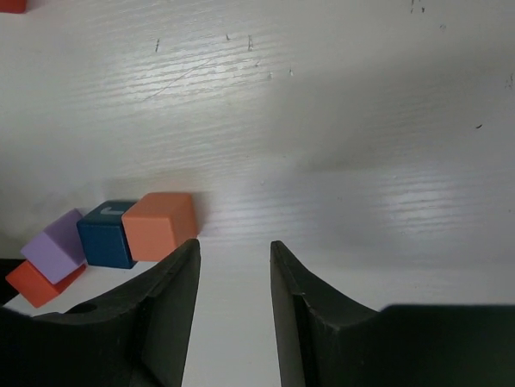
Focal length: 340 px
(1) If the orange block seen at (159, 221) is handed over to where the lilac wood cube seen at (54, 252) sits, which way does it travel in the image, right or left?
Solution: left
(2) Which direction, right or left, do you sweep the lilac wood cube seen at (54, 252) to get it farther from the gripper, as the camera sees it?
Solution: left
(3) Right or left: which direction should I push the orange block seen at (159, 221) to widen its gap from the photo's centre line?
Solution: left
